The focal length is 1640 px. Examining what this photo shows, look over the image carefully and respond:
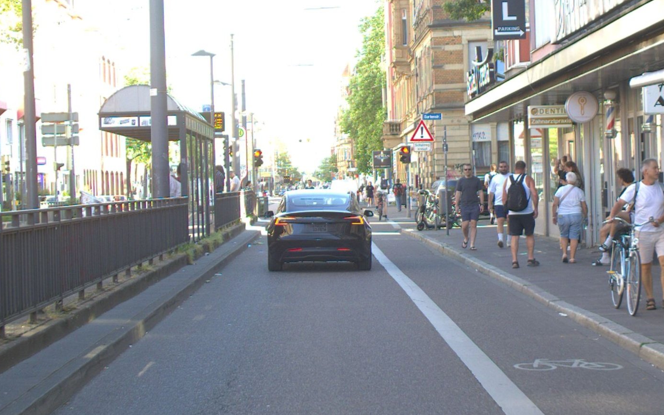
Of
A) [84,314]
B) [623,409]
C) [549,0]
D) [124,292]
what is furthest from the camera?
[549,0]

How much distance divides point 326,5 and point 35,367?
5524 cm

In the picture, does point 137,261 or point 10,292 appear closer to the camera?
point 10,292

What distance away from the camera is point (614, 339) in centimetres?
1583

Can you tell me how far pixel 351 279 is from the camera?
26.2 meters

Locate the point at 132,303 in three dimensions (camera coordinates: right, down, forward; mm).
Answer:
(-2259, 1087, 18528)

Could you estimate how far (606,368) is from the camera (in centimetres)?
1343

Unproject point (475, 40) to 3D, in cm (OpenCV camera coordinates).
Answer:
(645, -746, 7343)

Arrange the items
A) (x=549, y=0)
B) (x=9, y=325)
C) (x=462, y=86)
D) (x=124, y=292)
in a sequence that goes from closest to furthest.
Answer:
(x=9, y=325) → (x=124, y=292) → (x=549, y=0) → (x=462, y=86)

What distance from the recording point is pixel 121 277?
61.4ft

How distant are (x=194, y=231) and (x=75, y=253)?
13.3m

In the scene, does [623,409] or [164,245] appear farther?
[164,245]

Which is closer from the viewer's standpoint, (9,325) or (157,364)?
(9,325)

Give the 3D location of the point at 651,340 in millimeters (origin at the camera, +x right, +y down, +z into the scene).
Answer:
(2883, 1188, 14753)

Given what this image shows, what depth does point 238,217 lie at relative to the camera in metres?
42.0

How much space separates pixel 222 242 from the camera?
109 feet

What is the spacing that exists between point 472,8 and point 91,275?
45225 mm

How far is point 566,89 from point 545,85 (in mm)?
1398

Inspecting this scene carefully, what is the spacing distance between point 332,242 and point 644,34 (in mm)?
8124

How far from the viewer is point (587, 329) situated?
670 inches

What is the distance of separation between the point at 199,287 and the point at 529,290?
4609 mm

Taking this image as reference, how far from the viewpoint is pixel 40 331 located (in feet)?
44.5

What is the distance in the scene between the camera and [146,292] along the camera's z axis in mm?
19680
